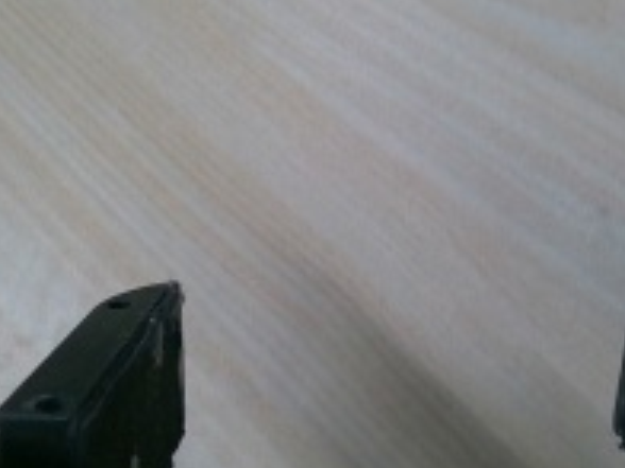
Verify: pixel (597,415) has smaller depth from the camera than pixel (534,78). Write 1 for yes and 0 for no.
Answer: 1
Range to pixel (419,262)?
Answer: 13.7cm.
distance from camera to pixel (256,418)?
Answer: 13.4cm.
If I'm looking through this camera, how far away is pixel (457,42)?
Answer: 14.8cm.
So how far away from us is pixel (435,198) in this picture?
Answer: 13.9cm.
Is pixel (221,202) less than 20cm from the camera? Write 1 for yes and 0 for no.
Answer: 1
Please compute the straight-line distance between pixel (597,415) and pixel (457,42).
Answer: 8.0cm.
